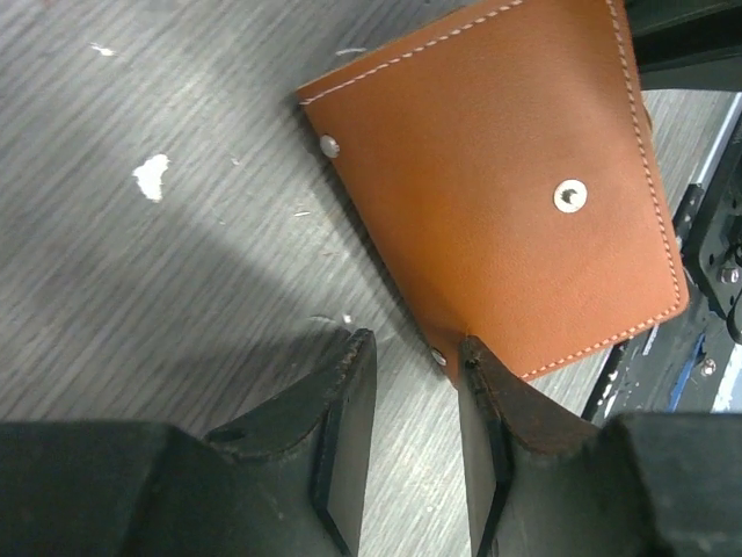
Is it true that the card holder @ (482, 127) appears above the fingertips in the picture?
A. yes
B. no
A
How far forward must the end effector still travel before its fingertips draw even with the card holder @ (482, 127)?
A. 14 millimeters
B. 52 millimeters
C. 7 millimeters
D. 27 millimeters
D
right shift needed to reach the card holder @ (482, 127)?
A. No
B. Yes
B
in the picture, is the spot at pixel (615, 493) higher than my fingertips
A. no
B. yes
A
